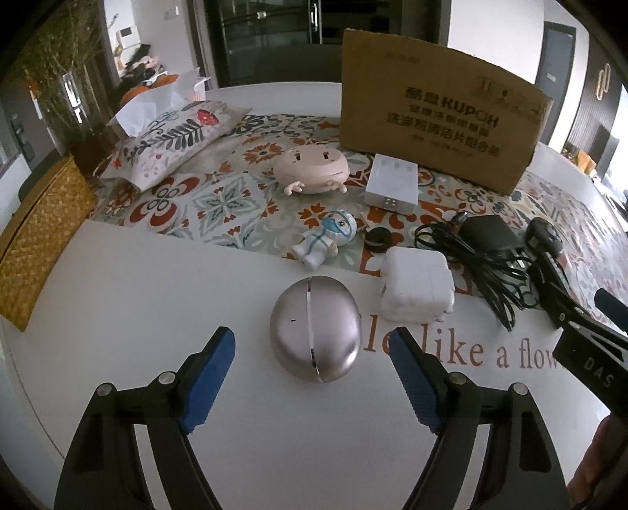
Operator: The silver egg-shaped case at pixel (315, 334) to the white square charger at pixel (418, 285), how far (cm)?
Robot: 6.7
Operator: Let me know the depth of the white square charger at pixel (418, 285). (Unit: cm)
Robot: 13.2
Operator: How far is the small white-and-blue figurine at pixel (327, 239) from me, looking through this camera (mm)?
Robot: 169
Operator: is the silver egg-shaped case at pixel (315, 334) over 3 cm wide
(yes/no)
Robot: yes
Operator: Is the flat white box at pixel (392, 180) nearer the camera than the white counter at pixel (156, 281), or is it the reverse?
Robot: white counter
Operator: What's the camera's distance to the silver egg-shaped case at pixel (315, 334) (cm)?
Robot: 12.1
